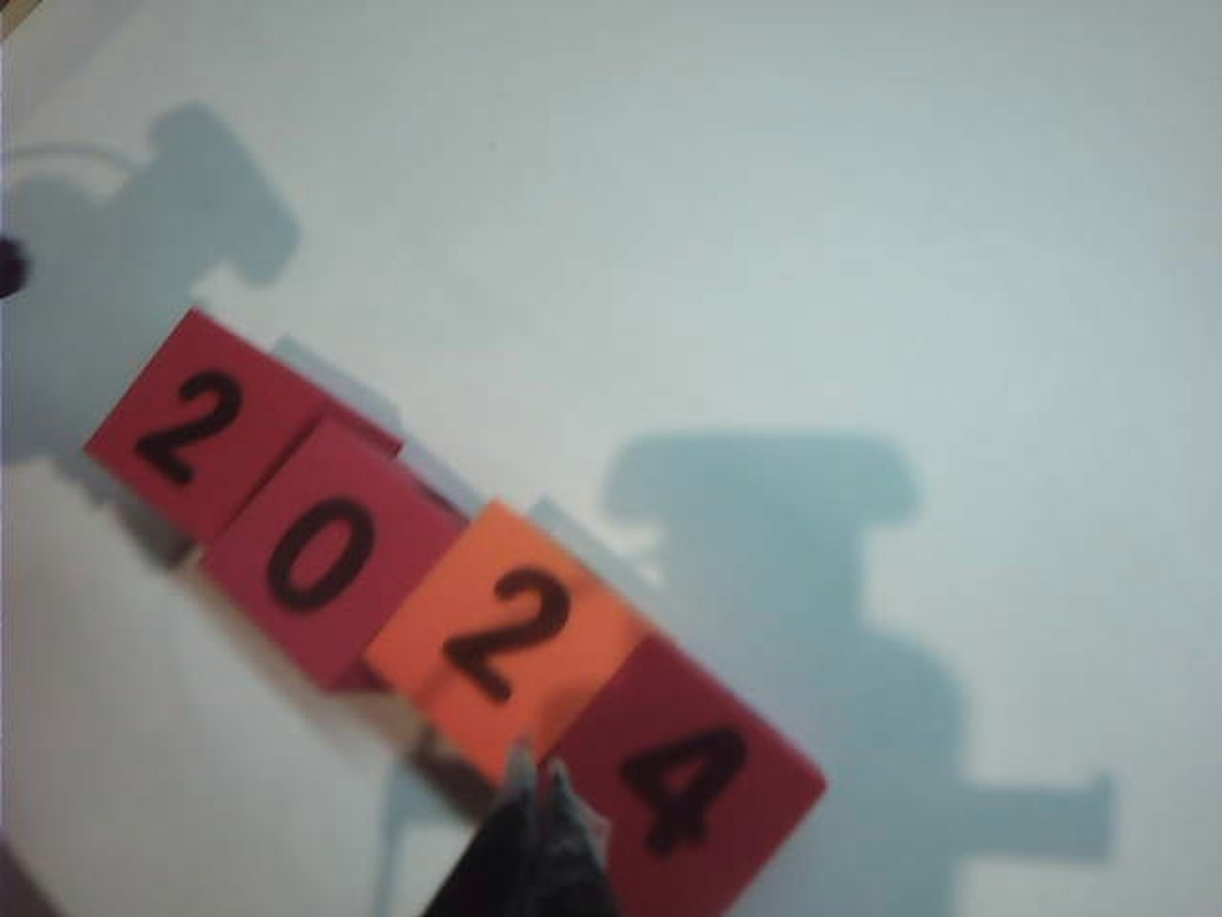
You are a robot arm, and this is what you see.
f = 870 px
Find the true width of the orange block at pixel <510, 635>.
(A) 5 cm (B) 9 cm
(A) 5 cm
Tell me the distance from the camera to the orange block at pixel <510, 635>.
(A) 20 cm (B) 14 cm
(A) 20 cm
